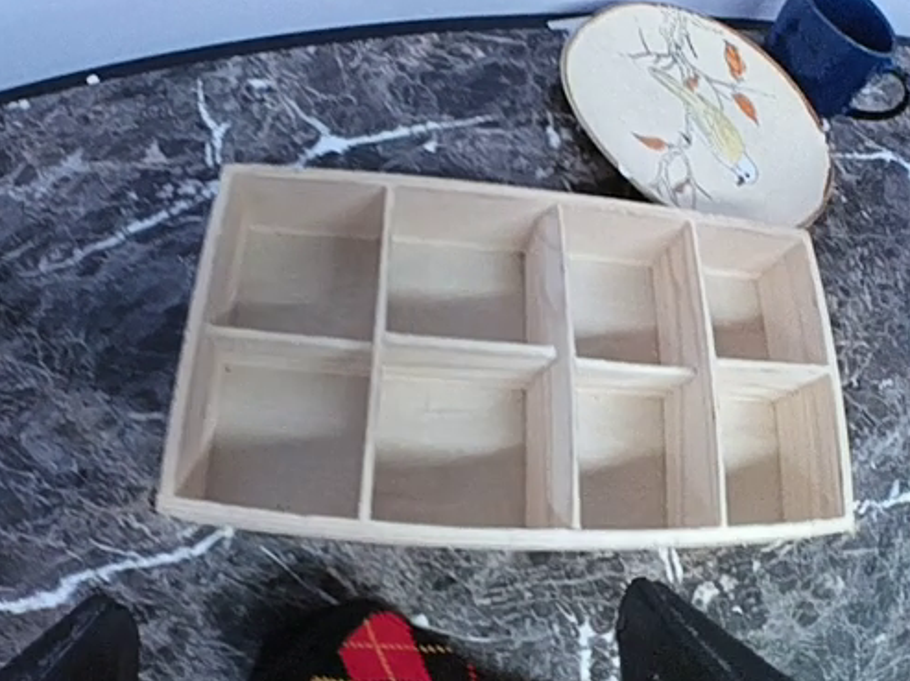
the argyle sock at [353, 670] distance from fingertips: 18 cm
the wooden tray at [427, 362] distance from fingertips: 19 cm
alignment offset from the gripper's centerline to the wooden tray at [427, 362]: 2 cm right; 5 cm down
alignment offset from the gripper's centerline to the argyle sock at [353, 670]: 1 cm left; 16 cm down
